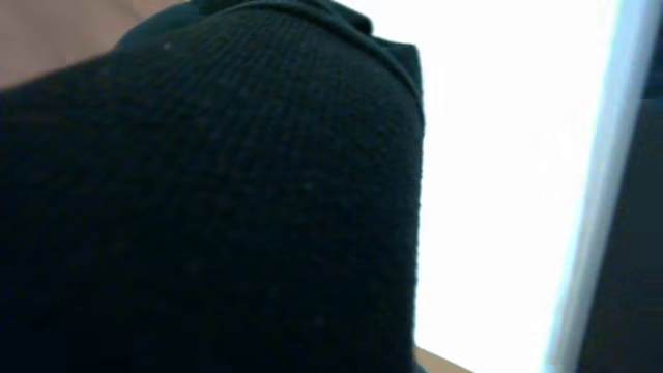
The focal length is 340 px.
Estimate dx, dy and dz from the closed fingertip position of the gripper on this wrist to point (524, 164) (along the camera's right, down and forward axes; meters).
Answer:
(0.159, -0.052, 0.175)

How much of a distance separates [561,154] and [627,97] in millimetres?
53

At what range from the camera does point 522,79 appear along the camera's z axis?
235mm

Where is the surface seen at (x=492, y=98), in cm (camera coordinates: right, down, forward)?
(12.4, -6.5, 25.3)

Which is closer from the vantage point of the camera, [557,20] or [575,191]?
[557,20]

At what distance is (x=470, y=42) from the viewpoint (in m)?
0.238

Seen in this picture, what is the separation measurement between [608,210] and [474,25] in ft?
0.588

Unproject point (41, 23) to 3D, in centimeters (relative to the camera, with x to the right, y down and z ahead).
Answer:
(-23.6, -13.3, 27.5)

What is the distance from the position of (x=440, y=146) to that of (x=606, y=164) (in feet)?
0.388

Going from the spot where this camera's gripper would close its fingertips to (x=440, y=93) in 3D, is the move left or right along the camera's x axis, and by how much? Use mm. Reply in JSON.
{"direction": "right", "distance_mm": 90}

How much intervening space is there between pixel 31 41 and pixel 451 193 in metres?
0.382

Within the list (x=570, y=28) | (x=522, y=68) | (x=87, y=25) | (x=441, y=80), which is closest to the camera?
(x=570, y=28)

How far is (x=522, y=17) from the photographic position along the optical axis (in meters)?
0.215

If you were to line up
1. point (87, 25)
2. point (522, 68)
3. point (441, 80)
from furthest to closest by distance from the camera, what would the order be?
1. point (87, 25)
2. point (441, 80)
3. point (522, 68)

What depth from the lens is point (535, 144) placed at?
25.7 centimetres

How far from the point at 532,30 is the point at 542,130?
7.2 cm

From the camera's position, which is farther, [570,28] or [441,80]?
[441,80]

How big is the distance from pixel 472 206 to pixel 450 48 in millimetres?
147

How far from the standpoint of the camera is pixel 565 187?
0.869ft

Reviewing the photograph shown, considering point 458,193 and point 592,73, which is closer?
point 592,73

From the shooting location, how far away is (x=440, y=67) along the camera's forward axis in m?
0.258

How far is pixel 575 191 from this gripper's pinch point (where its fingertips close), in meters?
0.260

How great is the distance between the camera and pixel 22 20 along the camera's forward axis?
0.872ft

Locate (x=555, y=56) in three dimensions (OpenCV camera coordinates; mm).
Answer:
(149, -84, 218)

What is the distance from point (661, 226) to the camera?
0.837 feet

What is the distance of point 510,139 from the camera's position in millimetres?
264
